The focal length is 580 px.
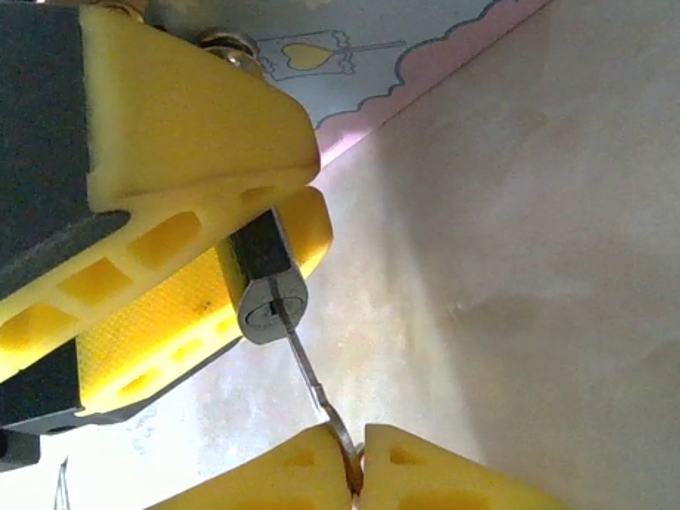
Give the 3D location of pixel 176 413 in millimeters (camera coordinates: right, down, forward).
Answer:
(-75, 72, 269)

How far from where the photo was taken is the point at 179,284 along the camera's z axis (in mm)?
107

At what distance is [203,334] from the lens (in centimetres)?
11.6

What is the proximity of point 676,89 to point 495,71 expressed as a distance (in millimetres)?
38

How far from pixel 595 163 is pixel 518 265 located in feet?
0.07

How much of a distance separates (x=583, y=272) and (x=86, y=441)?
554mm

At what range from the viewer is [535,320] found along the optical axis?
91mm

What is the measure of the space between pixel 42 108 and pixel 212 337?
0.205ft

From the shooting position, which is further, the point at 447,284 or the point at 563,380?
the point at 447,284

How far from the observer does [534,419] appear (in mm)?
88

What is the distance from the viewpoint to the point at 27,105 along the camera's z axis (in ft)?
0.22

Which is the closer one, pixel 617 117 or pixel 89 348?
pixel 617 117

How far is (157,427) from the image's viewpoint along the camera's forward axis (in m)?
0.30

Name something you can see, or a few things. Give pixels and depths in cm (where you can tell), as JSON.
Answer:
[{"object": "thin metal key", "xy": [311, 382]}, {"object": "small silver metal padlock", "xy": [269, 296], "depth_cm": 10.5}]

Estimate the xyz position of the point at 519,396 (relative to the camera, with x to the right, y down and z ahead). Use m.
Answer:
(0.028, 0.022, 0.091)

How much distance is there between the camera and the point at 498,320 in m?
0.10

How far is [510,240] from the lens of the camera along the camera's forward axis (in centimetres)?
9.8
